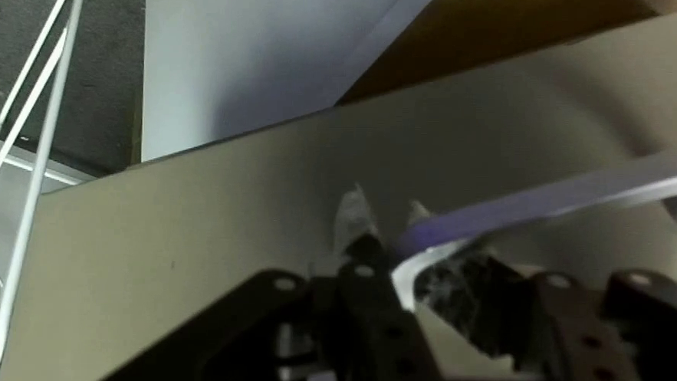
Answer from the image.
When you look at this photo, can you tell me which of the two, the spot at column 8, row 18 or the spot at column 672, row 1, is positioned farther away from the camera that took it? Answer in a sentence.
That's the spot at column 8, row 18.
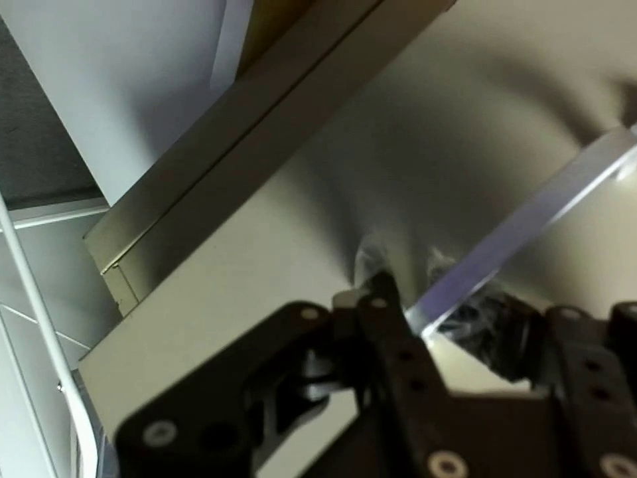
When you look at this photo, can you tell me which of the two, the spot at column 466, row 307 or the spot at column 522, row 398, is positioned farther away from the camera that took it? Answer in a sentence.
That's the spot at column 466, row 307.
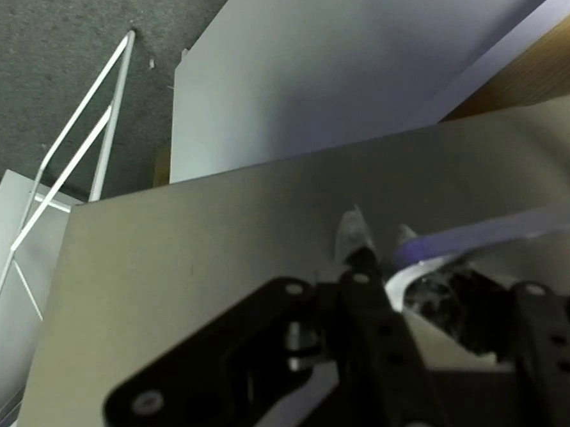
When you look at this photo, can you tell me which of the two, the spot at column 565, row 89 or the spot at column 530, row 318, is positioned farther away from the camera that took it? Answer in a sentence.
That's the spot at column 565, row 89.
